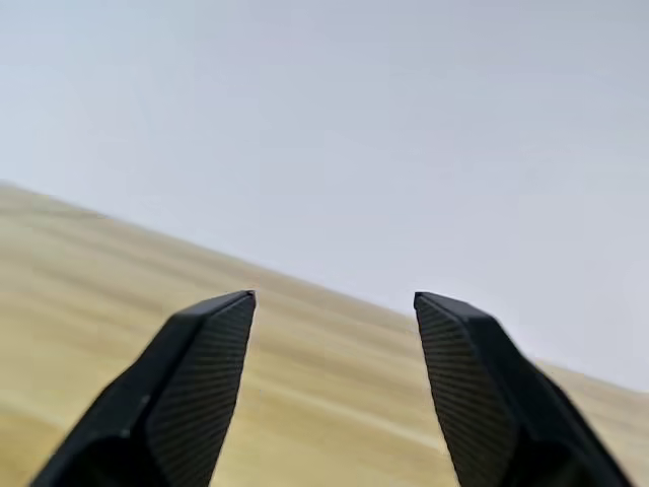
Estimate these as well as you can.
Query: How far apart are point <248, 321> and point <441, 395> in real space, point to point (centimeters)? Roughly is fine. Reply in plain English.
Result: Measured point to point, point <248, 321> and point <441, 395> are 6 cm apart.
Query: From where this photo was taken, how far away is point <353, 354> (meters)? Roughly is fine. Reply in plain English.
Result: Relative to the camera, point <353, 354> sits at a depth of 0.39 m.
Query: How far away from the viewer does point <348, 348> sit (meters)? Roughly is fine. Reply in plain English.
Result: Along the camera's viewing axis, point <348, 348> is 0.40 m out.
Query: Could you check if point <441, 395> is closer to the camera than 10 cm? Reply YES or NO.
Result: YES
